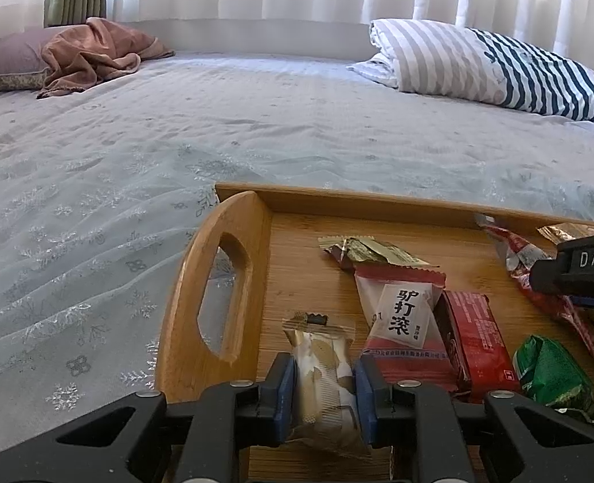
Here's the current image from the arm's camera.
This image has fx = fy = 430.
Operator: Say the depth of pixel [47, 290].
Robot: 19.8 centimeters
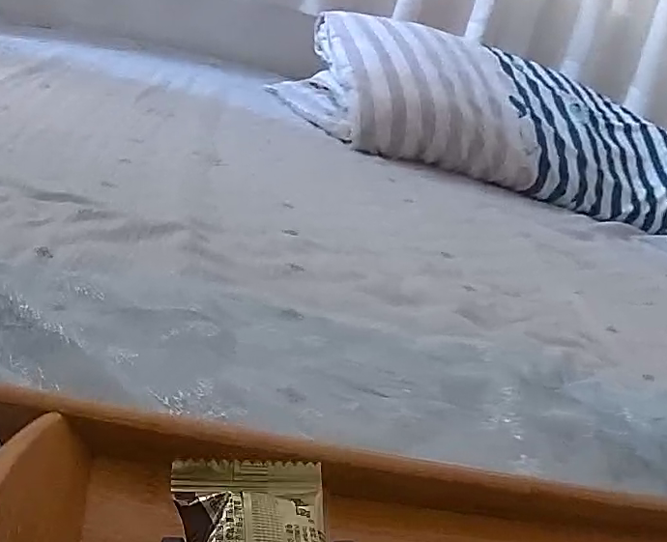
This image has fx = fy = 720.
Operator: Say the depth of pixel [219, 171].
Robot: 69.1 centimeters
